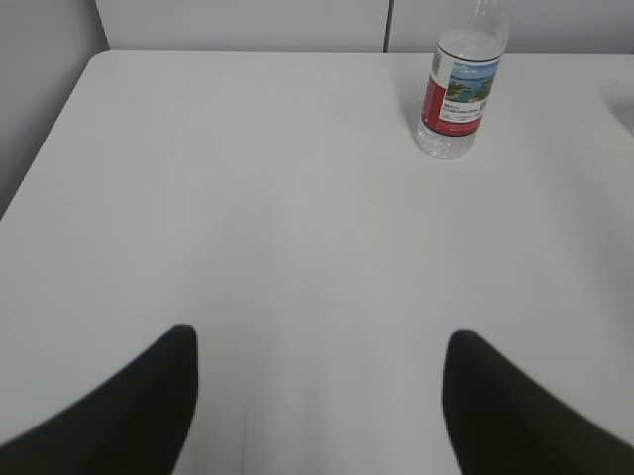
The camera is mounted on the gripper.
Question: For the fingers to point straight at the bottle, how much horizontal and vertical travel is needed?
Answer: right by 14.0 cm / up by 6.3 cm

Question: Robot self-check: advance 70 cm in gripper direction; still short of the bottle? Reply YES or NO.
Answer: NO

